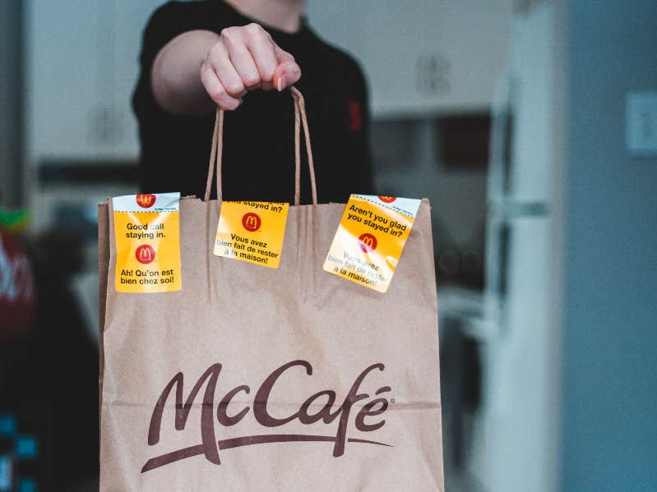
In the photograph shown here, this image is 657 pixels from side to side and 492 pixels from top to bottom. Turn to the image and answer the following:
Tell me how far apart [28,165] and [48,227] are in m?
0.40

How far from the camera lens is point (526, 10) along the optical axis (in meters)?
1.74

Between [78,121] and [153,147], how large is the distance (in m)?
2.91

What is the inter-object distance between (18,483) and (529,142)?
1.49m

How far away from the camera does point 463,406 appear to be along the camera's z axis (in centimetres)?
245

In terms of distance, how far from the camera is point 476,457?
2.38m

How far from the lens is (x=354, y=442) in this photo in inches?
26.2

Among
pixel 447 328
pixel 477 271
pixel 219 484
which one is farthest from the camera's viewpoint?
pixel 477 271

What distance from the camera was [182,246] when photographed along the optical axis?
663 millimetres

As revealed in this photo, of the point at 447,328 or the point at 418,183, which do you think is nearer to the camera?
the point at 447,328

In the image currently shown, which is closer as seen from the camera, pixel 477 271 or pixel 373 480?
pixel 373 480

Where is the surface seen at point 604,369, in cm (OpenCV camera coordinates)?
(53, 24, 131)

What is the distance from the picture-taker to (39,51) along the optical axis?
131 inches

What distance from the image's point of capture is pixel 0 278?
1181 mm

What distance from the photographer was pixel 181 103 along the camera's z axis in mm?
781

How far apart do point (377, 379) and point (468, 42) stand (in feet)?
10.5

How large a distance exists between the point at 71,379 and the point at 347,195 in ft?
4.16

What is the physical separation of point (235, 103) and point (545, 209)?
3.34ft

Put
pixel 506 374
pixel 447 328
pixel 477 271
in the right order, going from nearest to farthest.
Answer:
pixel 506 374 → pixel 447 328 → pixel 477 271

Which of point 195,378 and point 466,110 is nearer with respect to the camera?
point 195,378

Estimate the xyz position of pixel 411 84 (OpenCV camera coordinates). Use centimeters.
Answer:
(45, -88, 357)

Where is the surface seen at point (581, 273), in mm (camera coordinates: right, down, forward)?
(491, 55, 1314)

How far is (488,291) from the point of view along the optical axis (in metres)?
2.19
